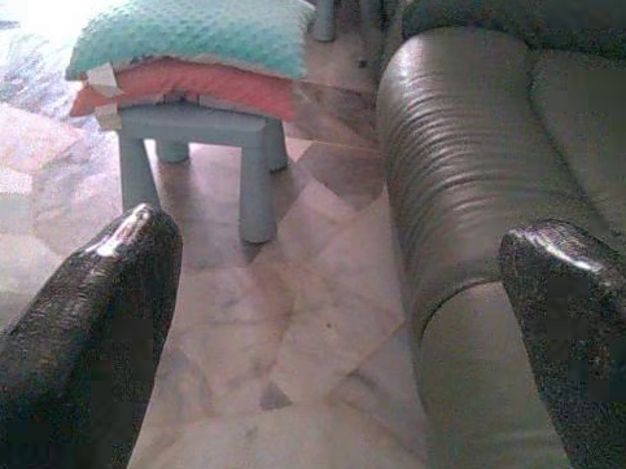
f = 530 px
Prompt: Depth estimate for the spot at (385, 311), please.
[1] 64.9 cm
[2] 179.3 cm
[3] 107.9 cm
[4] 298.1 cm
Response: 3

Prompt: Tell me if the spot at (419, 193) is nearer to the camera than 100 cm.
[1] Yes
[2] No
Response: 1

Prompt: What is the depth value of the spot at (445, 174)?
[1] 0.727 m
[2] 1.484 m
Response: 1

